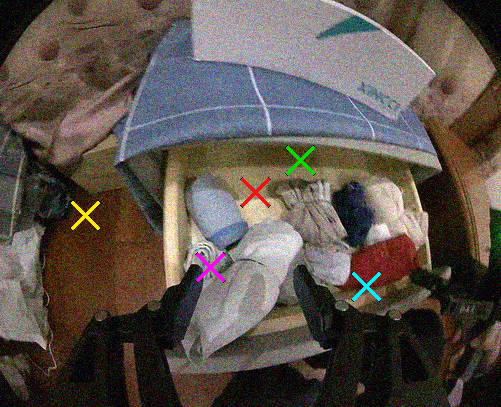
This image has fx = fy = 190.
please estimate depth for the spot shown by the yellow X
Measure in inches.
21.4 inches

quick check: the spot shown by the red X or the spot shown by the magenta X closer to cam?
The spot shown by the magenta X

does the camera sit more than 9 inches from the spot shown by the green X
Yes

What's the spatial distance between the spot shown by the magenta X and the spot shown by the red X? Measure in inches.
5.7 inches

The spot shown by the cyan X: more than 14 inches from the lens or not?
No

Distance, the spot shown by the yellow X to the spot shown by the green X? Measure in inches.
29.7 inches

